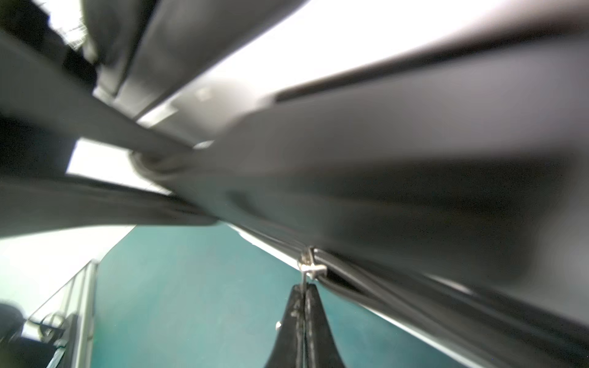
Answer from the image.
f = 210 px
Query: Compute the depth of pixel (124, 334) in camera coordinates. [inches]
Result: about 11.4 in
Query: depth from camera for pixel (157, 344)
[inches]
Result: about 9.8 in
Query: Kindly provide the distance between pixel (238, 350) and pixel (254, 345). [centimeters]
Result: about 1.8 cm
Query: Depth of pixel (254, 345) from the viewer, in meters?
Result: about 0.193 m
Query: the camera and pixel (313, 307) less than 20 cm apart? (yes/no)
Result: yes
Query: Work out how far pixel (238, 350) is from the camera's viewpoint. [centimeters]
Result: about 19.6 cm
